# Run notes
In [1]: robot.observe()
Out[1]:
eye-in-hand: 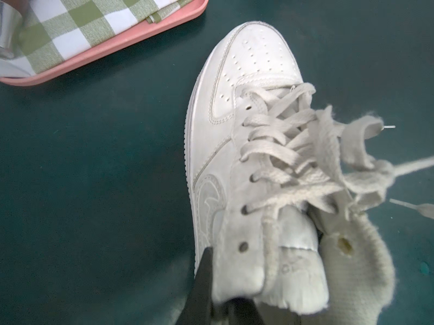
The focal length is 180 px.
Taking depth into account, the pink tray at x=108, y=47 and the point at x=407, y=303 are 14.4 inches apart.
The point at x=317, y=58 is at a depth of 8.4 inches.
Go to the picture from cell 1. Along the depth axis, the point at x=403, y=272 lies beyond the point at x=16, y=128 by 1.4 inches.
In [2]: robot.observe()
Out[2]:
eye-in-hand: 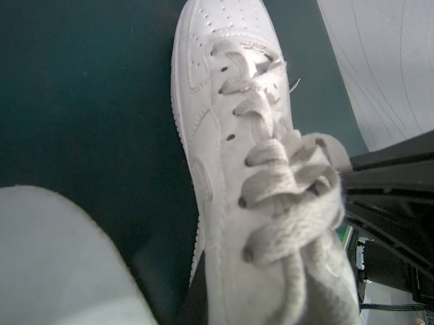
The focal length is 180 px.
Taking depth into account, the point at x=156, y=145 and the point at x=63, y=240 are 2.8 inches apart.
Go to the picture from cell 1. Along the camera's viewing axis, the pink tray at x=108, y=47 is 6.4 inches out.
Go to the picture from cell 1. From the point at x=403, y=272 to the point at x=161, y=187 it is 10.0 inches.
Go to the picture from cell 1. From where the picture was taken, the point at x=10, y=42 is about 5.7 inches away.
